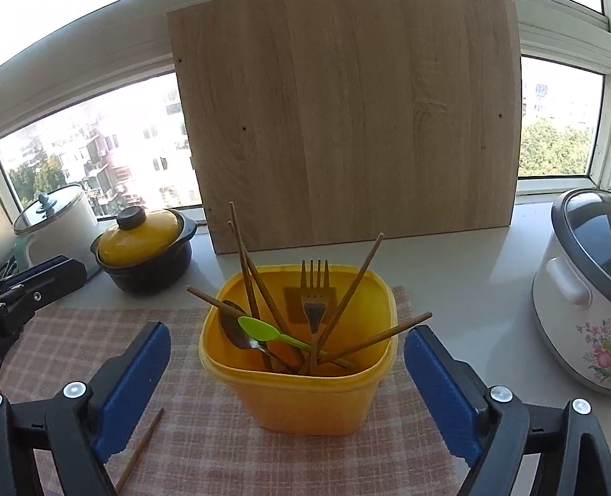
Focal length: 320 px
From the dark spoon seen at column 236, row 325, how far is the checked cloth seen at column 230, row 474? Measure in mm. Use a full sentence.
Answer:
From the dark spoon seen at column 236, row 325 to the checked cloth seen at column 230, row 474 it is 161 mm.
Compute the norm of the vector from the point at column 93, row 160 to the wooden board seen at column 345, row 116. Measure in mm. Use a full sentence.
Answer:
From the point at column 93, row 160 to the wooden board seen at column 345, row 116 it is 527 mm.
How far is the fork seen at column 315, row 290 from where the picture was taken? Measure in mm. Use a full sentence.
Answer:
From the lens, the fork seen at column 315, row 290 is about 285 mm away.
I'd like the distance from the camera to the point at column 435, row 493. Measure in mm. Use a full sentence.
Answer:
As far as I can tell, the point at column 435, row 493 is 217 mm from the camera.
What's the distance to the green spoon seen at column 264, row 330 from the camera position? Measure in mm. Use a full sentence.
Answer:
From the viewpoint of this photo, the green spoon seen at column 264, row 330 is 240 mm away.
